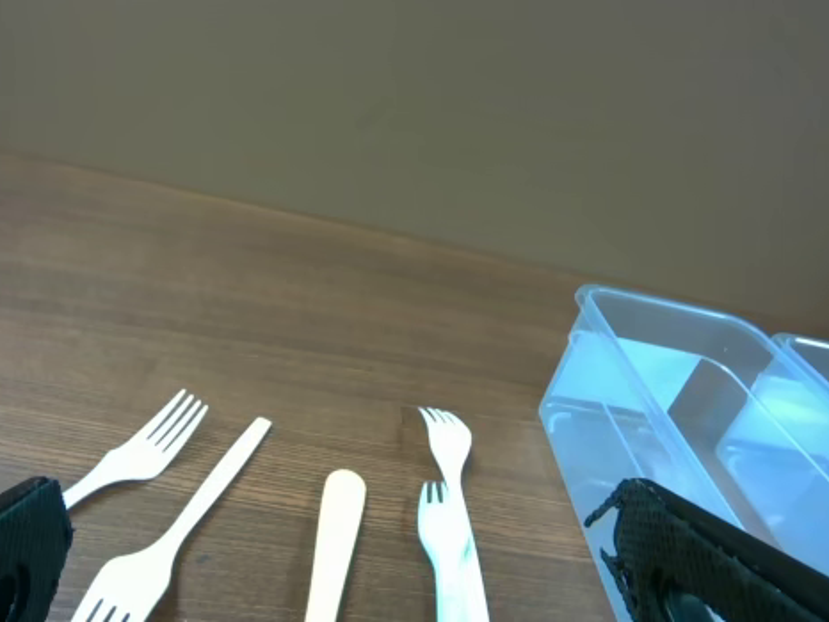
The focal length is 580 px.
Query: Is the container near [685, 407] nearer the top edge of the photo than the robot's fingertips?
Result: Yes.
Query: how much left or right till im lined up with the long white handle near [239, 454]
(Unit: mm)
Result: My estimate is 58 mm to the left.
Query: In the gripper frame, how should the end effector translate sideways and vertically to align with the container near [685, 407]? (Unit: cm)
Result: It's 24.8 cm to the right and 17.9 cm down in the gripper's frame.
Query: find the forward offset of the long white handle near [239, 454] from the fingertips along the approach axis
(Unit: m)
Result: 0.180 m.
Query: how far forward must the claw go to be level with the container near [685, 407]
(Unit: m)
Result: Approx. 0.271 m.
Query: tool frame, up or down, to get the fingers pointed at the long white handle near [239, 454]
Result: You'd move down.
